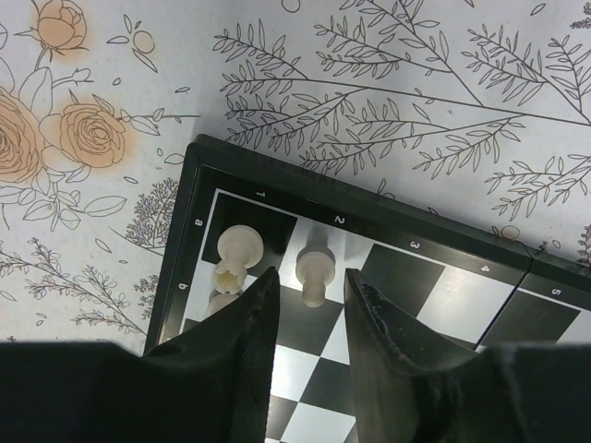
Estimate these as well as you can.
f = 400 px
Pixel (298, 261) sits 16.0 centimetres from the camera.
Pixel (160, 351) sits 7.7 centimetres from the camera.
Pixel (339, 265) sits 16.2 centimetres from the camera.
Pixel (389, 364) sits 6.0 centimetres from the camera.
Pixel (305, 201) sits 15.1 centimetres from the camera.
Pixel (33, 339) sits 21.4 centimetres from the camera.
